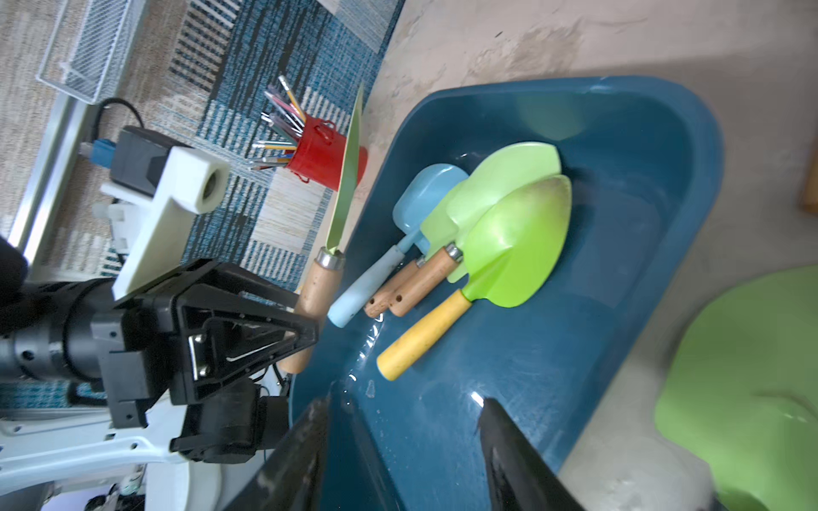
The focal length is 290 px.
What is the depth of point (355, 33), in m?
0.61
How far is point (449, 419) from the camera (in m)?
0.24
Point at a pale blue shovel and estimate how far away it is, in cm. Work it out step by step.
Pixel: (439, 178)
Edge pixels: (359, 309), (451, 165)
Apparent span = √((451 - 359)² + (309 - 165)²) = 171 px
Real span ≈ 17.4 cm
Distance from the camera = focal length · real span / apparent span = 290 · 17.4 / 171 = 29.5 cm
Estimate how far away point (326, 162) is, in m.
0.47
